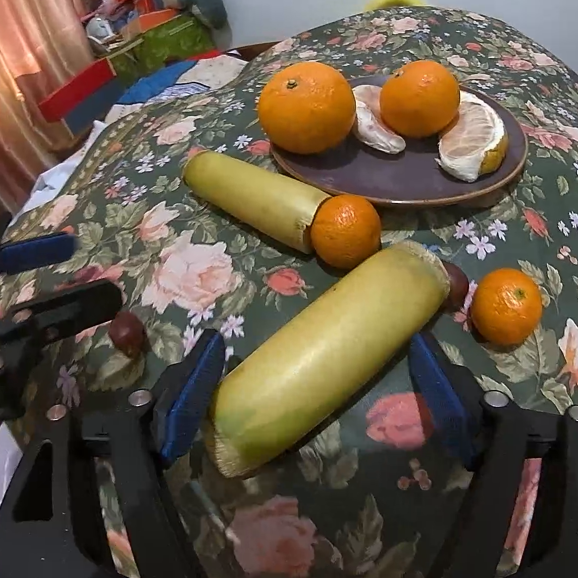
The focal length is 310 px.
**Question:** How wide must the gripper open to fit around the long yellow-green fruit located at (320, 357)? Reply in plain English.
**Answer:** My estimate is 0.035 m.

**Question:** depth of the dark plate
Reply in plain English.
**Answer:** I'd say 0.189 m.

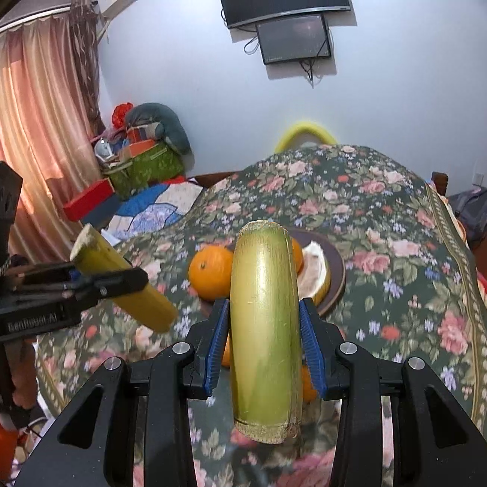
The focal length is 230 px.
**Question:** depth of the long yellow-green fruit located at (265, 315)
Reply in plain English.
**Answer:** I'd say 0.101 m.

